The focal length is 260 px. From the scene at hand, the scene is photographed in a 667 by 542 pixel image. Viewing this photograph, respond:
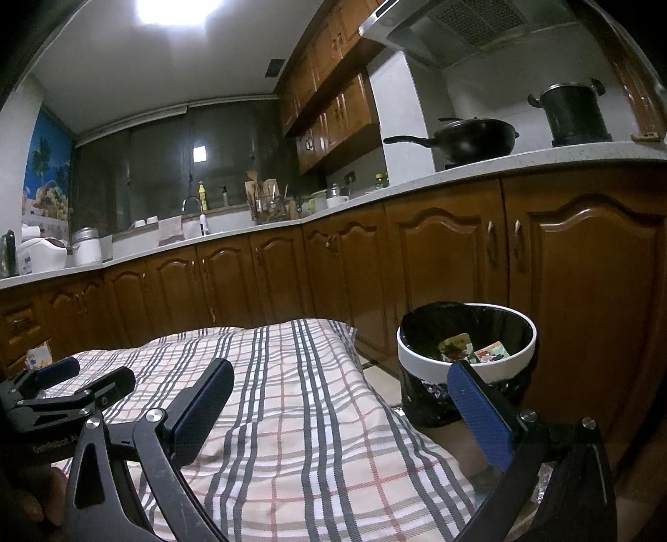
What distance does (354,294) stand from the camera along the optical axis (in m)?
1.22

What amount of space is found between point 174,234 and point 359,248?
1.56m

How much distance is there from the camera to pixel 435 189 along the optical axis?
632mm

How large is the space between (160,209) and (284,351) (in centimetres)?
215.5

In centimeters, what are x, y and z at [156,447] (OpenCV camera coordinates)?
(-5.2, 4.6, 4.8)

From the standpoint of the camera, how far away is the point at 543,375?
0.44 metres

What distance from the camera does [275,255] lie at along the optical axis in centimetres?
161.6

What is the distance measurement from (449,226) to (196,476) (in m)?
0.71

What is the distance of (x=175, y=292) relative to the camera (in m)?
1.36

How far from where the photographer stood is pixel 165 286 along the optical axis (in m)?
1.33

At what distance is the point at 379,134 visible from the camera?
1341 millimetres

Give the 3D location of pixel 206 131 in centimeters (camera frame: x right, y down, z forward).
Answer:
(-125.7, -146.8, 185.3)

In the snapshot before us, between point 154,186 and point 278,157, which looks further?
point 278,157

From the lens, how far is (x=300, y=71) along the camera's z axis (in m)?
1.48

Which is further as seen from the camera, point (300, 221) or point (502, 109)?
point (300, 221)

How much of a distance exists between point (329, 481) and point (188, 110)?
9.307 feet

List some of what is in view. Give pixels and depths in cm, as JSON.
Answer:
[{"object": "white-rimmed trash bin", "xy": [427, 368], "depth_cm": 26.6}]

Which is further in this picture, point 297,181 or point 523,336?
point 297,181
